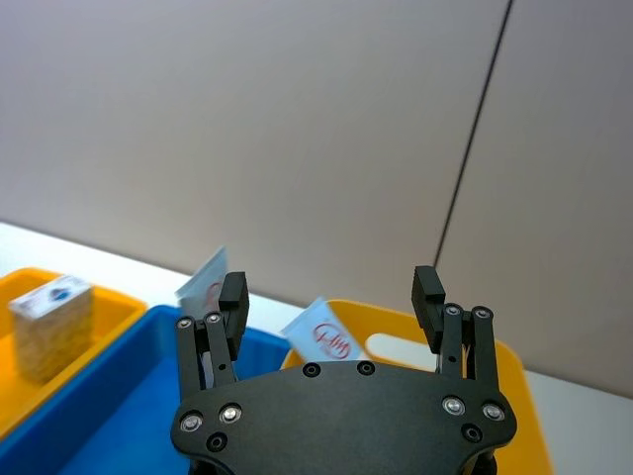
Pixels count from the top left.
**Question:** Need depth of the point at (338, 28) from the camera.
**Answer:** Approximately 418 millimeters.

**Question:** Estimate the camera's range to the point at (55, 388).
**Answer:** Approximately 308 millimeters.

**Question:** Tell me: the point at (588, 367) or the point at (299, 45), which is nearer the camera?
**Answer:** The point at (299, 45).

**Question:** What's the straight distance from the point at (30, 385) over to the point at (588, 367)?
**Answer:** Approximately 660 millimeters.

